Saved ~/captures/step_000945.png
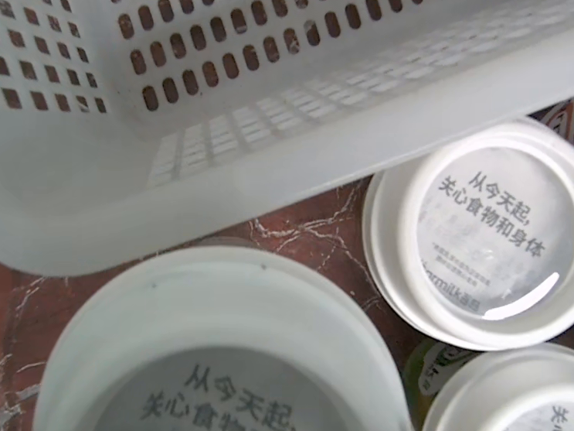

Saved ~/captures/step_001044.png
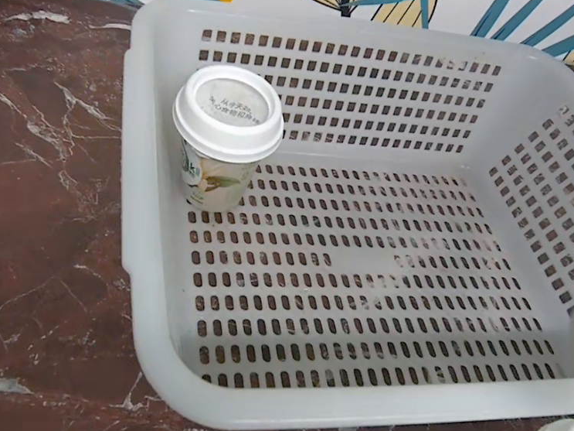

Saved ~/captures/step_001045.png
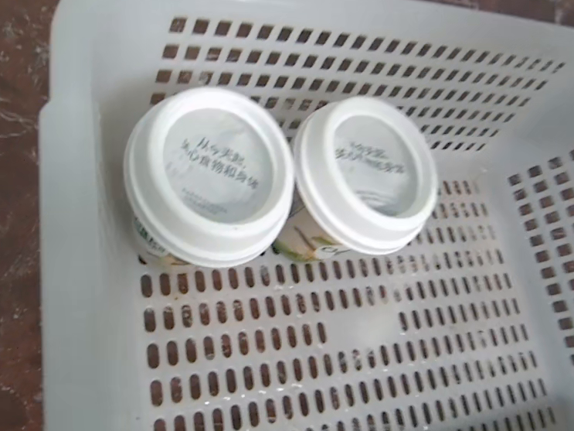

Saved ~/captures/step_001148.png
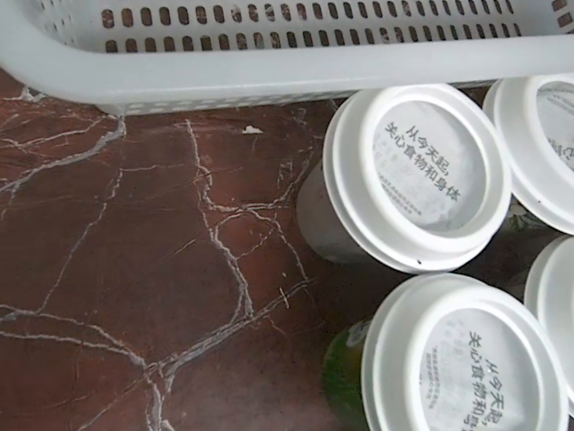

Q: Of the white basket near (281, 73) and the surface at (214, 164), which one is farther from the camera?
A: It would be the surface at (214, 164).
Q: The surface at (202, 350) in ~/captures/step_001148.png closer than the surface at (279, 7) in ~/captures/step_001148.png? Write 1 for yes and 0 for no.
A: 1
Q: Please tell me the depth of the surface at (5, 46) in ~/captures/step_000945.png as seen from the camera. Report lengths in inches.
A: Maybe 6.2 inches.
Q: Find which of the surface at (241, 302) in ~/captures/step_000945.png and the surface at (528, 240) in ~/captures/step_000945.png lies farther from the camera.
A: The farther one is the surface at (528, 240) in ~/captures/step_000945.png.
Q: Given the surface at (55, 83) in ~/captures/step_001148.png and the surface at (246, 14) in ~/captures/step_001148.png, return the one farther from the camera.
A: My answer is the surface at (246, 14) in ~/captures/step_001148.png.
